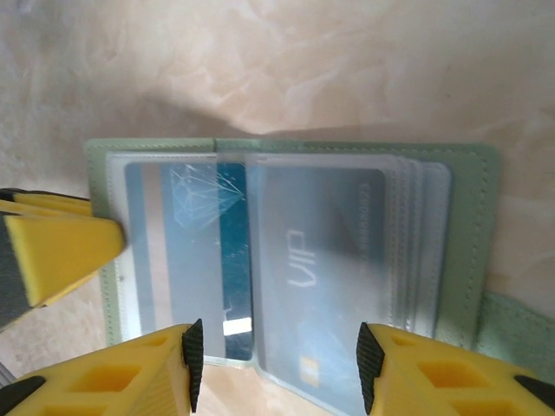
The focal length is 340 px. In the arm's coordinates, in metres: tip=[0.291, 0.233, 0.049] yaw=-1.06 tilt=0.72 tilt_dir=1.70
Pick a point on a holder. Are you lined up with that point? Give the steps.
Holder: at (473, 225)
Going straight down, the gripper lands at: (339, 298)
Offset right in the picture ≈ 0.038 m
Offset up in the picture ≈ 0.030 m
Picture right, in the arm's axes = (cos(yaw), sin(yaw)) = (cos(-1.06), sin(-1.06)) = (0.489, -0.872)
Picture up, in the arm's axes = (-sin(yaw), cos(yaw)) = (0.872, 0.489)
Move = offset right * picture right + offset up * picture up = 0.038 * (0.489, -0.872) + 0.030 * (0.872, 0.489) = (0.045, -0.018) m
Target = tip + move = (0.291, 0.233) + (0.045, -0.018) = (0.336, 0.215) m
Distance to move = sqrt(0.045^2 + (-0.018)^2) = 0.048 m
Lined up (within 0.02 m)? 0.048 >= 0.02, so no
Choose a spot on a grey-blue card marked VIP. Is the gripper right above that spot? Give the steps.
Grey-blue card marked VIP: at (321, 251)
Going straight down, the gripper lands at: (339, 298)
Offset right in the picture ≈ -0.007 m
Offset up in the picture ≈ 0.016 m
Picture right, in the arm's axes = (cos(yaw), sin(yaw)) = (cos(-1.06), sin(-1.06)) = (0.489, -0.872)
Picture up, in the arm's axes = (-sin(yaw), cos(yaw)) = (0.872, 0.489)
Move = offset right * picture right + offset up * picture up = -0.007 * (0.489, -0.872) + 0.016 * (0.872, 0.489) = (0.011, 0.014) m
Target = tip + move = (0.291, 0.233) + (0.011, 0.014) = (0.302, 0.247) m
Distance to move = sqrt(0.011^2 + 0.014^2) = 0.018 m
Lined up (within 0.02 m)? 0.018 < 0.02, so yes
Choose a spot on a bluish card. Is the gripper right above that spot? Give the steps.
Bluish card: at (187, 251)
Going straight down, the gripper lands at: (339, 298)
Offset right in the picture ≈ -0.066 m
Offset up in the picture ≈ 0.007 m
Picture right, in the arm's axes = (cos(yaw), sin(yaw)) = (cos(-1.06), sin(-1.06)) = (0.489, -0.872)
Picture up, in the arm's axes = (-sin(yaw), cos(yaw)) = (0.872, 0.489)
Move = offset right * picture right + offset up * picture up = -0.066 * (0.489, -0.872) + 0.007 * (0.872, 0.489) = (-0.026, 0.061) m
Target = tip + move = (0.291, 0.233) + (-0.026, 0.061) = (0.265, 0.294) m
Distance to move = sqrt((-0.026)^2 + 0.061^2) = 0.066 m
Lined up (within 0.02 m)? 0.066 >= 0.02, so no
